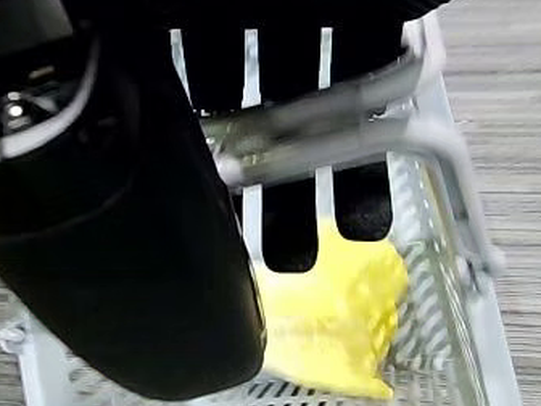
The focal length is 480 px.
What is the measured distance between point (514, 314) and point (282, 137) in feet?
2.01

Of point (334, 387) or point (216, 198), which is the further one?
point (334, 387)

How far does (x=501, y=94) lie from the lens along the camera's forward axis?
0.79 m

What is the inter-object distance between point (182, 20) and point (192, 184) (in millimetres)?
24

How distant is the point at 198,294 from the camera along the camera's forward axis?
3.01 inches

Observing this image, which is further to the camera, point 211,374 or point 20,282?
point 211,374

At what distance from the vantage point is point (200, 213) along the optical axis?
0.07 metres

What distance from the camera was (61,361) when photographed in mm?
294

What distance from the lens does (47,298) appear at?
2.66 inches

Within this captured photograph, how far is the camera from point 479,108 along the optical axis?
78.3cm

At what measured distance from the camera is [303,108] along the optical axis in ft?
0.33

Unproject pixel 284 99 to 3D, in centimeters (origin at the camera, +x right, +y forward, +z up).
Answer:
(0.3, 10.5, 2.3)

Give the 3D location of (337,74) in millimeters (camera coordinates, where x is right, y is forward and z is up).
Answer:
(14, 103, 28)

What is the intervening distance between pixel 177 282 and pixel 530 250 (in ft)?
2.24

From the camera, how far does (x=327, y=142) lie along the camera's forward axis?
0.333 ft

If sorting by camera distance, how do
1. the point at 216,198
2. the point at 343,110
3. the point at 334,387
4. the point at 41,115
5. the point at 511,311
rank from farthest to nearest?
1. the point at 511,311
2. the point at 334,387
3. the point at 343,110
4. the point at 216,198
5. the point at 41,115

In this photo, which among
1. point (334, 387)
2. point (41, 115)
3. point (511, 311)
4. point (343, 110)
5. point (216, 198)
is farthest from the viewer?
point (511, 311)

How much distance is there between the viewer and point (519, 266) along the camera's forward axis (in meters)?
0.65

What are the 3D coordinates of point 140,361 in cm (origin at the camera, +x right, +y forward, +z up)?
(-2.1, 8.0, -2.6)

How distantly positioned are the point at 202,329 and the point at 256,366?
0.02m

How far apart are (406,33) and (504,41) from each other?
33.61 inches

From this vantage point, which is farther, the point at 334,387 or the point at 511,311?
the point at 511,311
